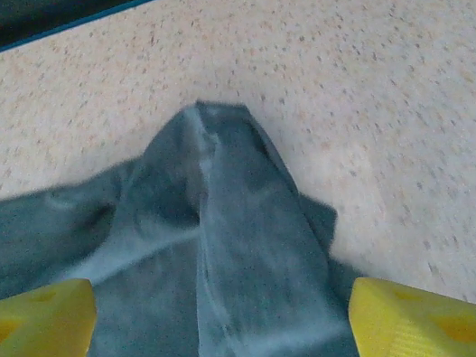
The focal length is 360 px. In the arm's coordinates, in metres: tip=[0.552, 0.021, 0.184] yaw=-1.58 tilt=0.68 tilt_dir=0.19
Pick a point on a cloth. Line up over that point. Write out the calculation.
Cloth: pixel (254, 278)
Spot straight below the gripper: (254, 264)
Error right in the picture ~ -0.001 m
Error up in the picture ~ -0.008 m
Picture right, in the arm's axes = (cos(yaw), sin(yaw)) = (cos(-1.58), sin(-1.58)) = (-0.009, -1.000)
Picture up, in the arm's axes = (-sin(yaw), cos(yaw)) = (1.000, -0.009)
Move = error right * picture right + error up * picture up = -0.001 * (-0.009, -1.000) + (-0.008) * (1.000, -0.009) = (-0.008, 0.001) m
Goal = tip + move = (0.552, 0.021) + (-0.008, 0.001) = (0.544, 0.022) m
Distance to move = sqrt((-0.008)**2 + 0.001**2) = 0.008 m
Lined up before moving (within 0.02 m)? 0.008 < 0.02, so yes
